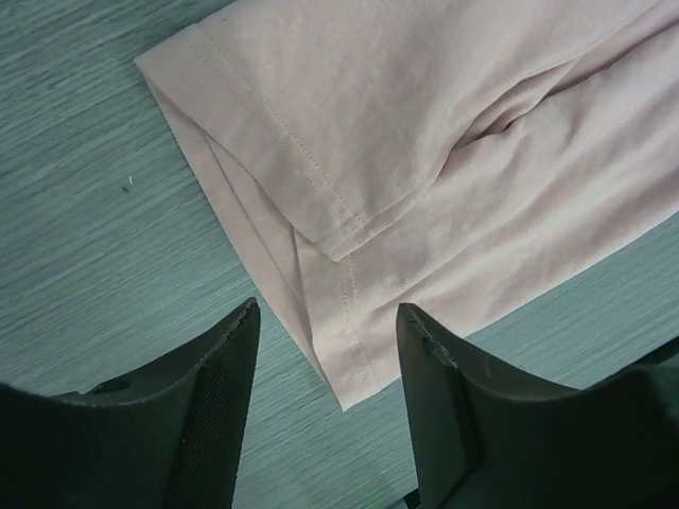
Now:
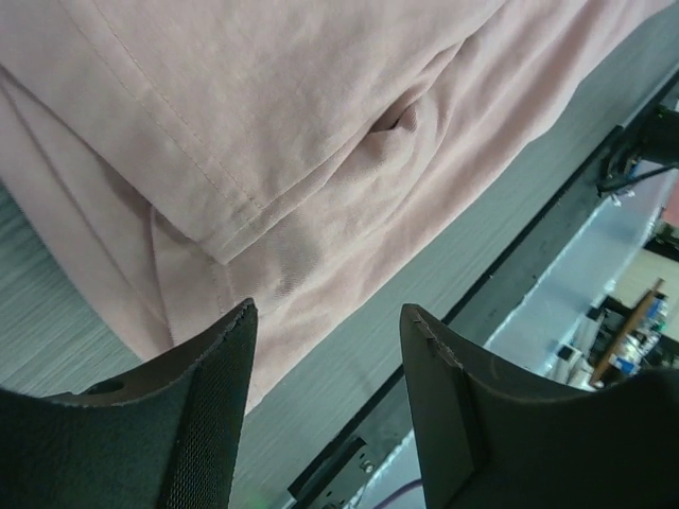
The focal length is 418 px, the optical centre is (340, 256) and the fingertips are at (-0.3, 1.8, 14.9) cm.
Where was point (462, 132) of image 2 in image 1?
[613, 160]
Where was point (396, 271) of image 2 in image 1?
[530, 299]
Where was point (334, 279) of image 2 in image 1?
[458, 292]
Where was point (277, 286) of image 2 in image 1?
[392, 280]
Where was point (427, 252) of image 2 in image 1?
[575, 288]
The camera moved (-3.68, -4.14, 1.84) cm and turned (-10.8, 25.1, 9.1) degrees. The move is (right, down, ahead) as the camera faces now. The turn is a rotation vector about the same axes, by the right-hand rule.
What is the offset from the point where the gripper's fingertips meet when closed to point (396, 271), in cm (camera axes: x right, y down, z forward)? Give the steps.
Match in image 1: (530, 299)
Lens distortion: small
Corrected for the turn = (530, 299) rotated by (10.8, -25.1, -9.1) degrees = (334, 205)
Parallax in y = 205 - 271 = -66 px
Pixels from centre = 205 - 256 = -51 px
Depth = (focal length × move down - pixels from centre × move ahead) / parallax = (418 × (-4.14) - (-51) × 1.84) / (-66) = (-1730.52 - (-93.84)) / (-66) = -1636.68 / (-66) = 24.8 cm
Right of the camera = (x - centre x) × depth / focal length = (396 - 340) × 24.8 / 418 = 3.3 cm
Down from the camera = (y - centre y) × depth / focal length = (271 - 256) × 24.8 / 418 = 0.9 cm
Offset = (right, down, depth) - fingertips = (3.3, 0.9, 24.8) - (-0.3, 1.8, 14.9) = (3.6, -0.9, 9.9) cm
Between the fingers? no
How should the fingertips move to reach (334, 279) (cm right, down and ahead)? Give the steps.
Match in image 1: (458, 292)
Lens distortion: small
Corrected for the turn = (458, 292) rotated by (10.8, -25.1, -9.1) degrees = (269, 208)
Parallax in y = 208 - 279 = -71 px
Pixels from centre = 208 - 256 = -48 px
Depth = (focal length × move down - pixels from centre × move ahead) / parallax = (418 × (-4.14) - (-48) × 1.84) / (-71) = (-1730.52 - (-88.32)) / (-71) = -1642.2 / (-71) = 23.1 cm
Right of the camera = (x - centre x) × depth / focal length = (334 - 340) × 23.1 / 418 = -0.3 cm
Down from the camera = (y - centre y) × depth / focal length = (279 - 256) × 23.1 / 418 = 1.3 cm
Offset = (right, down, depth) - fingertips = (-0.3, 1.3, 23.1) - (-0.3, 1.8, 14.9) = (0.0, -0.5, 8.2) cm
Between the fingers? no
